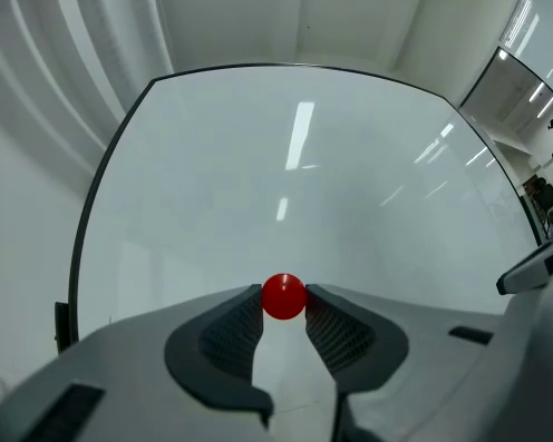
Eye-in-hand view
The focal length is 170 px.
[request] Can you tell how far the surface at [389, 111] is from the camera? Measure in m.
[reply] 0.317
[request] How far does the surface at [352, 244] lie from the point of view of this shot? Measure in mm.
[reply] 190
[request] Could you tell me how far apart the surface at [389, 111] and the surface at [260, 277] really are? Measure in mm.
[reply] 465
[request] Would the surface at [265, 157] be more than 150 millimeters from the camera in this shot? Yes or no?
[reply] Yes
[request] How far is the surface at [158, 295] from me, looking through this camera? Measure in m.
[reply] 0.161
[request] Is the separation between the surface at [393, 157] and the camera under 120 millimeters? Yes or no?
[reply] No
